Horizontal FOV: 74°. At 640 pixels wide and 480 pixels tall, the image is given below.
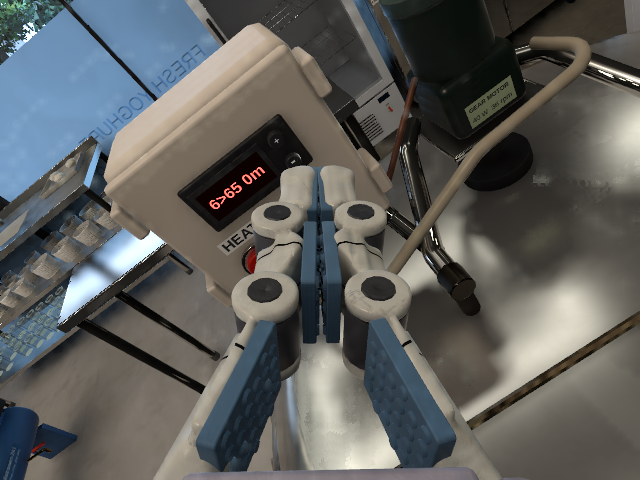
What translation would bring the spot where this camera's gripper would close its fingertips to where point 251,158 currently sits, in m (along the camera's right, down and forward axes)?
(-0.044, -0.047, 0.140)

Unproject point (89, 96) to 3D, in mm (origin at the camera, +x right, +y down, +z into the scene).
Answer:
(-1437, -895, 2655)

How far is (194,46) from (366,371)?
296.6 cm

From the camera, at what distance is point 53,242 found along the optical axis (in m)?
2.773

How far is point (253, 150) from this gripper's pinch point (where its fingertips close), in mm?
153

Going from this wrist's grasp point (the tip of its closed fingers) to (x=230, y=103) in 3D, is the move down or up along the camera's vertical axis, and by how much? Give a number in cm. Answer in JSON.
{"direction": "up", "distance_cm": 7.7}

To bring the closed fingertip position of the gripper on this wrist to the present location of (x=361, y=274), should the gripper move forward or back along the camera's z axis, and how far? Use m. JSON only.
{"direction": "back", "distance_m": 0.041}

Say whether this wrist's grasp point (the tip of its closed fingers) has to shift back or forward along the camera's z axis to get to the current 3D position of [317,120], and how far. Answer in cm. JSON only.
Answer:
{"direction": "forward", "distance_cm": 14.5}

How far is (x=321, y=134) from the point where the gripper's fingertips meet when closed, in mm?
165

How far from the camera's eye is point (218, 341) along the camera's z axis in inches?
86.88

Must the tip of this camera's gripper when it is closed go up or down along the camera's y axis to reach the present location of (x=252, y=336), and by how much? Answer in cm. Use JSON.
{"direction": "down", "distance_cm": 2.6}

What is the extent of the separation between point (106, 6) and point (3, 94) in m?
0.812

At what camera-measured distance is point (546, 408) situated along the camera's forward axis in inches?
11.29

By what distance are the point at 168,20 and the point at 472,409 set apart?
285.5cm

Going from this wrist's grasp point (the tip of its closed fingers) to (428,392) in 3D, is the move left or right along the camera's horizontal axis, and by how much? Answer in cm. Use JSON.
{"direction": "right", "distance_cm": 2.0}

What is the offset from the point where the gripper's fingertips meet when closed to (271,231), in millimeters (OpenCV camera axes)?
(-13, 5, -25)

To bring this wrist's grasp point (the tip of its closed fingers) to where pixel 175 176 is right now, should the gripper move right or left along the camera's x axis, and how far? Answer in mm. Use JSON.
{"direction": "left", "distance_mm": 94}

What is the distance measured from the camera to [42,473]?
232.5 cm

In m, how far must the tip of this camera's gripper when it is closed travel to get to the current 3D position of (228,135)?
0.157

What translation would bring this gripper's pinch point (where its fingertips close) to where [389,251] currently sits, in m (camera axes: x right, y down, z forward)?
(0.075, 0.019, 0.316)
